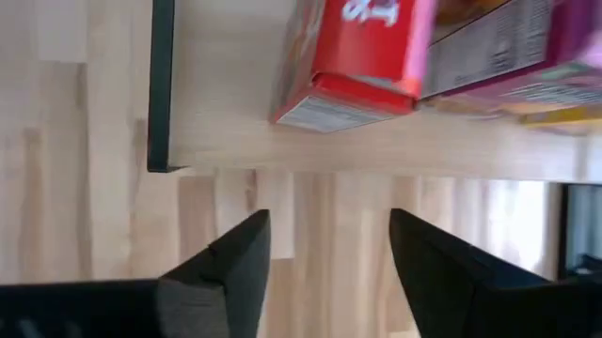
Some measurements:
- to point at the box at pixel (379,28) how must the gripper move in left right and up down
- 0.013 meters to the right and 0.064 meters up, roughly.
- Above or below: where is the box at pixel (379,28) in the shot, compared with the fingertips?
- In the shot, the box at pixel (379,28) is above the fingertips.
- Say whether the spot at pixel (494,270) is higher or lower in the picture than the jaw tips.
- In the picture, the spot at pixel (494,270) appears lower than the jaw tips.
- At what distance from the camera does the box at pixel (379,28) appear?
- It's roughly 0.098 meters from the lens.
